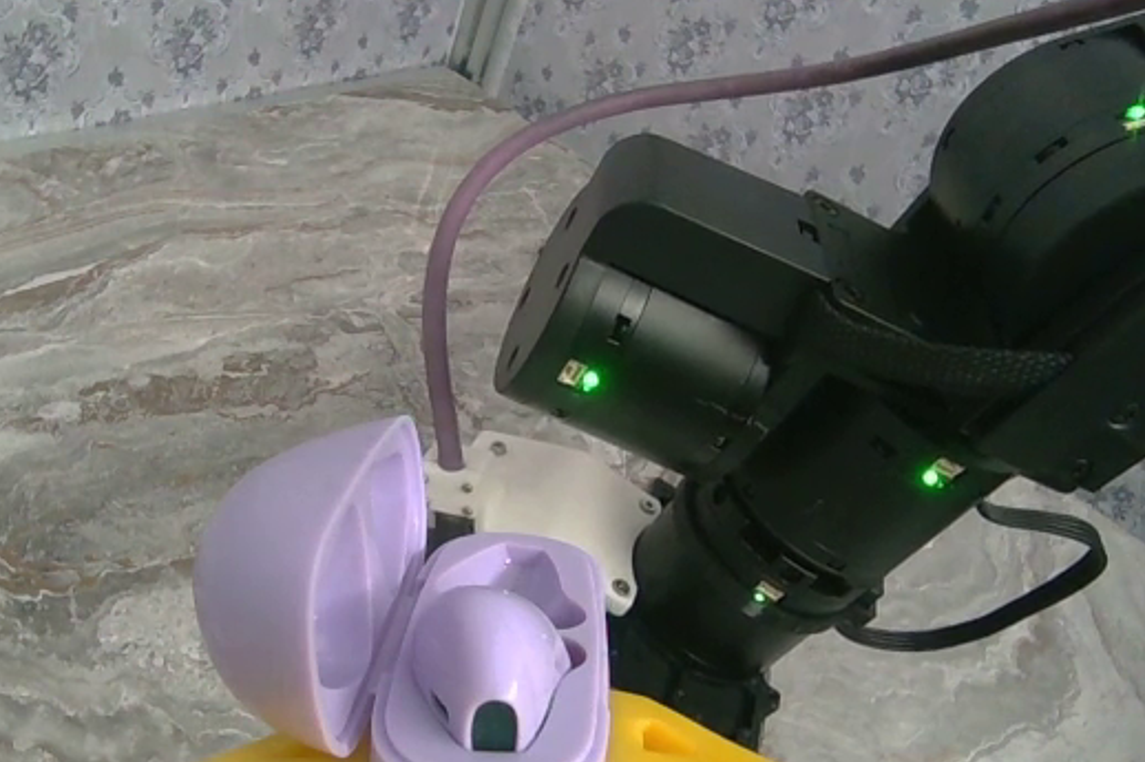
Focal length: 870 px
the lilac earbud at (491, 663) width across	1.3 cm
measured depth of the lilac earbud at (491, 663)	7.0 cm
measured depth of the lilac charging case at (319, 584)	7.1 cm
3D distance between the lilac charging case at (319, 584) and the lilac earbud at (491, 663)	1.5 cm
